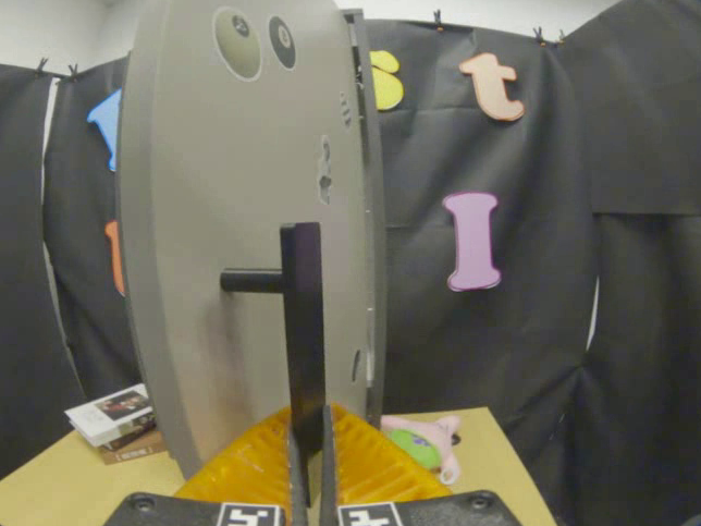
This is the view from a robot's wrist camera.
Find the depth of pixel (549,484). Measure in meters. Pixel (549,484) sits about 0.785 meters away.
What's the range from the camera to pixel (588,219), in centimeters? It's 80.6 centimeters away.
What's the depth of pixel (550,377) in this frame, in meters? Close to 0.852 meters.
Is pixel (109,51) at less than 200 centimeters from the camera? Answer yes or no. yes
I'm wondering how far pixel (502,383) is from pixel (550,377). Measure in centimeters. Around 16.2 centimeters, point to point.
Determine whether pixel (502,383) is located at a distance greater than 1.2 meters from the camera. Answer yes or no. no
